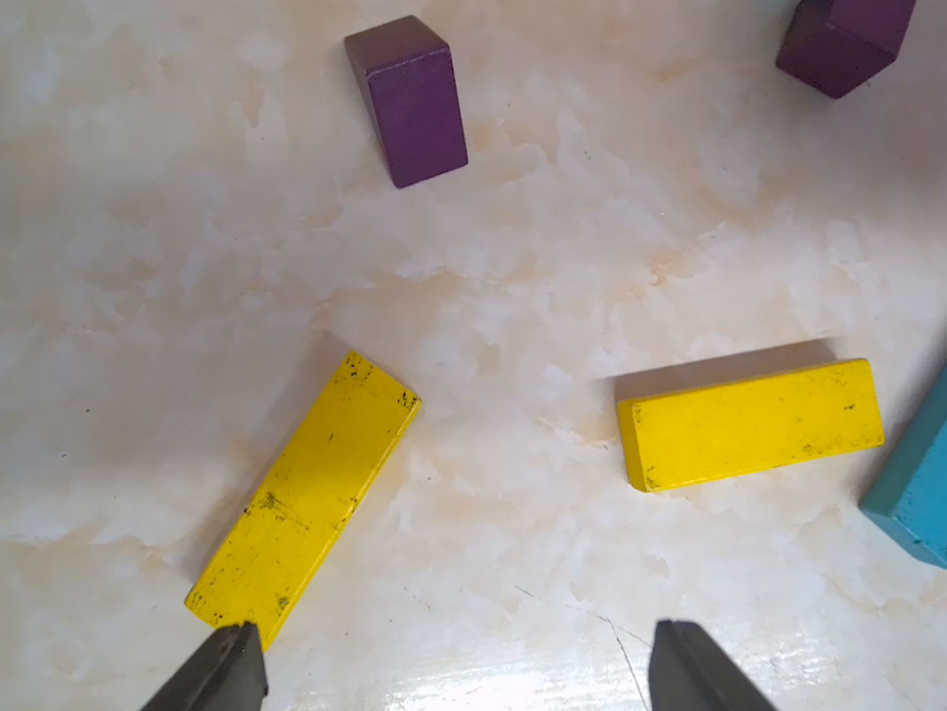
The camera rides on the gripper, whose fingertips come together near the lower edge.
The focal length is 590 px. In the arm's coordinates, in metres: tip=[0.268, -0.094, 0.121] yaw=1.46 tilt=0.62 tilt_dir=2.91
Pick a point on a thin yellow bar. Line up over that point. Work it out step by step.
Thin yellow bar: at (301, 496)
Spot straight below the gripper: (423, 530)
Error right in the image: about -0.039 m
Error up in the image: about 0.014 m
Image right, in the arm's axes = (cos(yaw), sin(yaw)) = (cos(1.46), sin(1.46)) = (0.111, 0.994)
Image up, in the arm's axes = (-sin(yaw), cos(yaw)) = (-0.994, 0.111)
Move = error right * image right + error up * image up = -0.039 * (0.111, 0.994) + 0.014 * (-0.994, 0.111) = (-0.018, -0.037) m
Goal = tip + move = (0.268, -0.094) + (-0.018, -0.037) = (0.250, -0.131) m
Length of the move = sqrt((-0.018)^2 + (-0.037)^2) = 0.041 m
Lined up before moving (within 0.02 m)? 0.041 >= 0.02, so no
